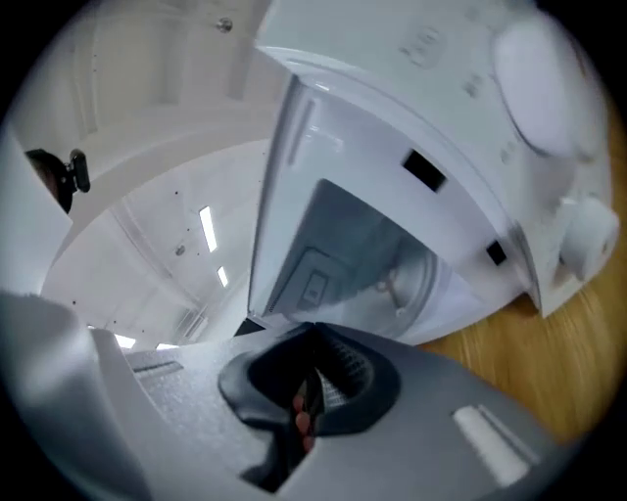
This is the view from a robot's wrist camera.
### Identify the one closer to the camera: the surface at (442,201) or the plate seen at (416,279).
the surface at (442,201)

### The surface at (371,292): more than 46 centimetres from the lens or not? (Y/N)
N

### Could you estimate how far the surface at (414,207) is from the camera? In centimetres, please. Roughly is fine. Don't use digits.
seven centimetres

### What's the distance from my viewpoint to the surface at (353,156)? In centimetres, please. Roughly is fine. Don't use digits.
seven centimetres

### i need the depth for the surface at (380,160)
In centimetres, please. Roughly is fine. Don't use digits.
six centimetres

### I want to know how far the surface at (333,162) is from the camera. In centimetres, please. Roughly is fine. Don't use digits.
seven centimetres

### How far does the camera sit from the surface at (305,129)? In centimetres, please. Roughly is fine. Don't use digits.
six centimetres

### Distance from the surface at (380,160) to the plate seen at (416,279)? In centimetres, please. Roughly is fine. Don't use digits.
twenty centimetres

